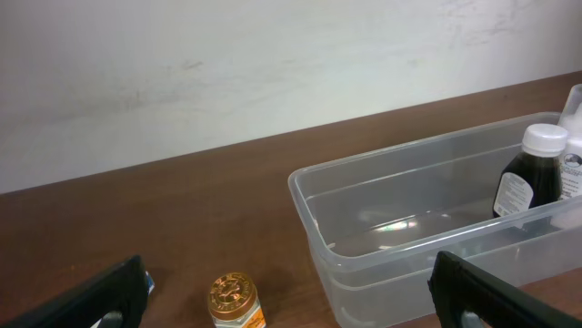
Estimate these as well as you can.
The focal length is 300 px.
Operator: How far is the jar laterally from where the fingertips are?
[A] right 4.3cm
[B] left 4.3cm
Robot: [B]
Operator: What is the Euclidean distance from the gripper fingertips to the container at (395, 201)?
[A] 27.2cm
[B] 7.4cm
[C] 14.2cm
Robot: [A]
Operator: find the forward offset of the jar from the fingertips along the approach axis
[A] 8.3cm
[B] 4.0cm
[C] 17.6cm
Robot: [A]
